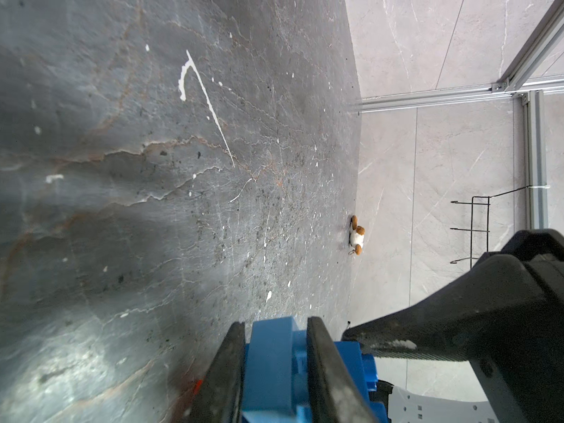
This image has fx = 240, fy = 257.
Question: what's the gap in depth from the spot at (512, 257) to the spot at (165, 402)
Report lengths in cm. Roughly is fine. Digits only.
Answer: 2

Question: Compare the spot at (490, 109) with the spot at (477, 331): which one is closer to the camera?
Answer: spot at (477, 331)

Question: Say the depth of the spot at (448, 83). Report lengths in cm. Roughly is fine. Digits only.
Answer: 72

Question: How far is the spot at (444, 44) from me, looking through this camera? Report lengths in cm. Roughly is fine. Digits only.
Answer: 58

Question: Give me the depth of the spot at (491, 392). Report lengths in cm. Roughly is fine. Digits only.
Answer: 13

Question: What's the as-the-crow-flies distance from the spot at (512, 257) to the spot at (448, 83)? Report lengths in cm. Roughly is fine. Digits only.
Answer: 83

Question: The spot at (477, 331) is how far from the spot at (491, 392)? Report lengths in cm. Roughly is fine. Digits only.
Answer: 4

